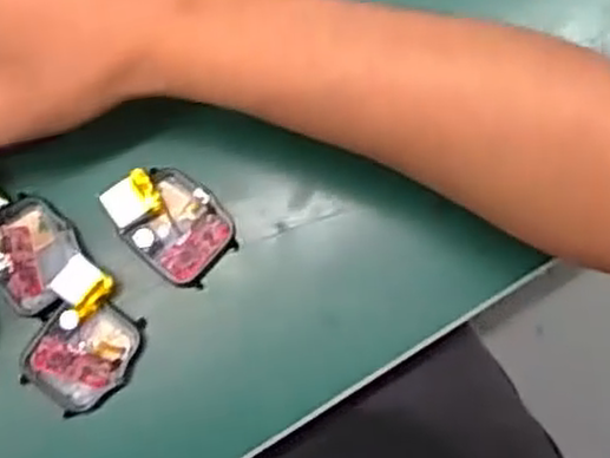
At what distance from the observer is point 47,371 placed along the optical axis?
0.344 meters

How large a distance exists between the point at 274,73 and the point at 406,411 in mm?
306

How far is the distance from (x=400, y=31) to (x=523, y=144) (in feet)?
0.197

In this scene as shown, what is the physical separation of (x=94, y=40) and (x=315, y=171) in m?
0.126

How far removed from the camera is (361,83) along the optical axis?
0.305 metres

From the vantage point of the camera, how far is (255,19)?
0.297 meters

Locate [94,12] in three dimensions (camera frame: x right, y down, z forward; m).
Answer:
(-0.071, -0.073, 0.285)

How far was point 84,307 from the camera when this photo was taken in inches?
13.61

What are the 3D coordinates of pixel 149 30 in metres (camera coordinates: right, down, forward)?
(-0.053, -0.068, 0.291)

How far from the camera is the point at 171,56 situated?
295 millimetres

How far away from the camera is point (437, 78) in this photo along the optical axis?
1.006ft

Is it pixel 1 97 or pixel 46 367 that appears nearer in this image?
pixel 1 97

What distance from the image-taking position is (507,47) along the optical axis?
0.307 meters

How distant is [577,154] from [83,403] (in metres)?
0.215

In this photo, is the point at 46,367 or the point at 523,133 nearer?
the point at 523,133

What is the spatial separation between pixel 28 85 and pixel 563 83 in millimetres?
186

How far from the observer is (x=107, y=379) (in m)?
0.350

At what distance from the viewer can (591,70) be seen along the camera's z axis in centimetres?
30.6

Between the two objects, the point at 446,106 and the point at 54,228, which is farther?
the point at 54,228

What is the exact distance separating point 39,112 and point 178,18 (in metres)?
0.059

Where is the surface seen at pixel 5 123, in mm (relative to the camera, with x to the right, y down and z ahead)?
(-104, -37, 294)

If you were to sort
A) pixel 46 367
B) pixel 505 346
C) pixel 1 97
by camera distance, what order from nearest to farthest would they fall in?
pixel 1 97 < pixel 46 367 < pixel 505 346

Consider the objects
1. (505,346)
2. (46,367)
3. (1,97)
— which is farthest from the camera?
(505,346)
